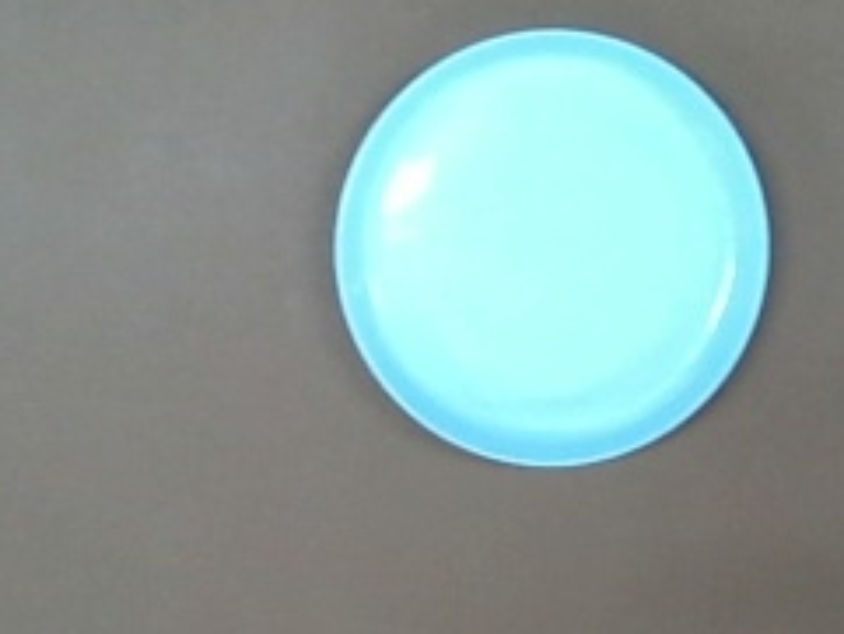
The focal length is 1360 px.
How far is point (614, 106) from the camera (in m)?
0.582
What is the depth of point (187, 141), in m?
0.600
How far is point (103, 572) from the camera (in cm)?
63.8
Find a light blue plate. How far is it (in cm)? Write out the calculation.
Location: (551, 250)
Endpoints: (551, 29), (551, 467)
Size in the image = 467 - 29 = 438 px
Physical size ~ 18.7 cm
Depth = focal length * physical size / size in the image = 1360 * 18.7 / 438 = 58.1 cm
